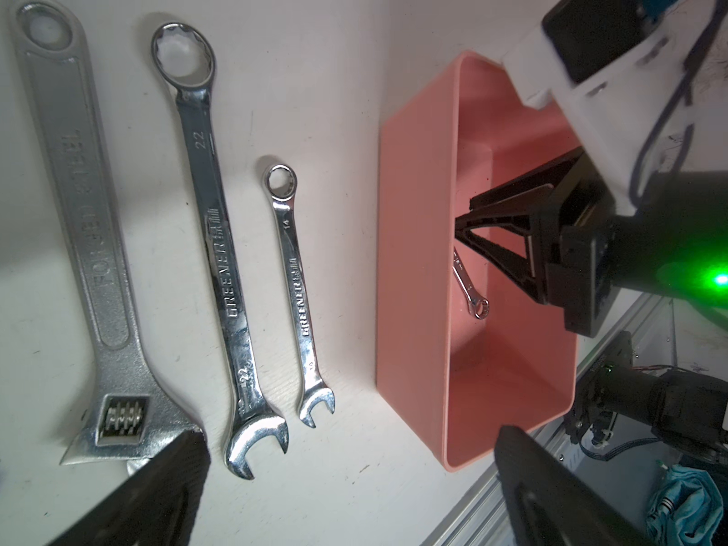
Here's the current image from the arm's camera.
* **tool tip to the long slim wrench at (318, 393) along axis:** 10 centimetres
* **the pink storage box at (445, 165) vertical displacement from TCP boresight, wrist camera:** Up by 6 centimetres
* **the long slim wrench at (318, 393) lateral position vs fingertips:** Left by 3 centimetres
